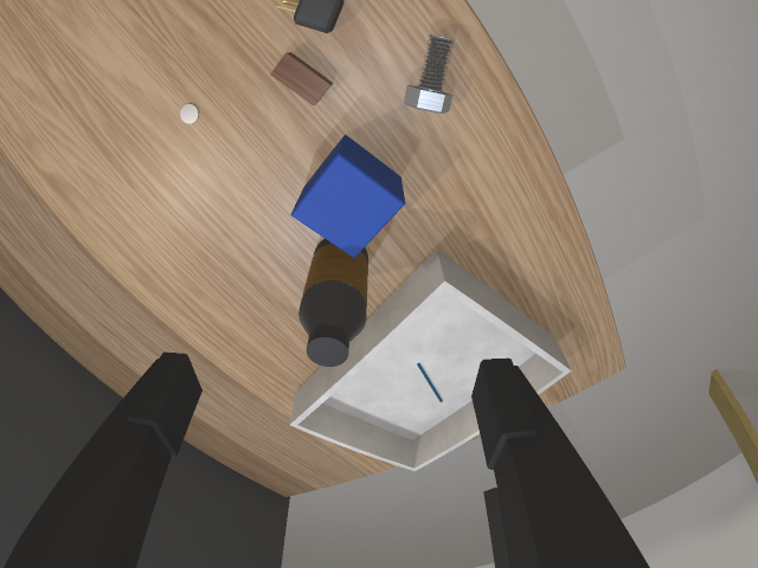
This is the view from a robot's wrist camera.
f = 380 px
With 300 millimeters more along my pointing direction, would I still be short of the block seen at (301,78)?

no

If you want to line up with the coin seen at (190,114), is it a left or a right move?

left

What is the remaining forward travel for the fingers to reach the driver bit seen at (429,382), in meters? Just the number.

0.259

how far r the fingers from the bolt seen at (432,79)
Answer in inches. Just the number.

9.5

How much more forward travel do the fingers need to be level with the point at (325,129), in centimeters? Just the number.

25.3

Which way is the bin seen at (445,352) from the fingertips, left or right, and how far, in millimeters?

right by 92

